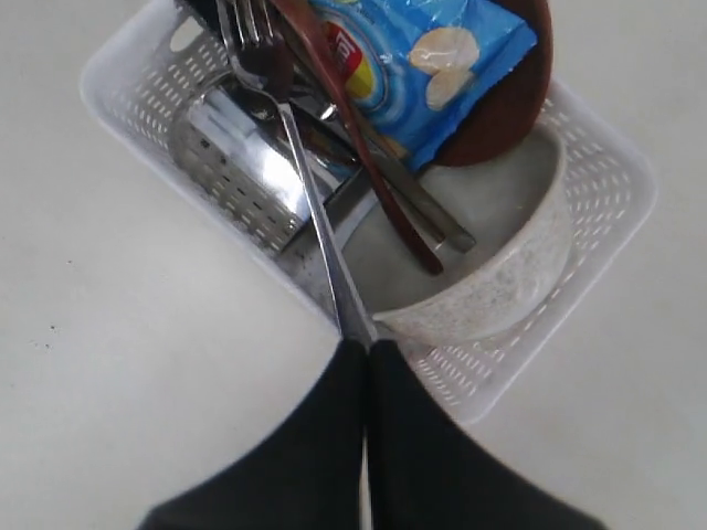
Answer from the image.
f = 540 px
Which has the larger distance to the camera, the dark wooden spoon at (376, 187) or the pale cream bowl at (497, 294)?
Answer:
the dark wooden spoon
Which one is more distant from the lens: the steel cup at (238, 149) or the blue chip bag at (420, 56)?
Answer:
the steel cup
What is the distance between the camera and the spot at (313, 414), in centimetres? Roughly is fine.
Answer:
9 centimetres
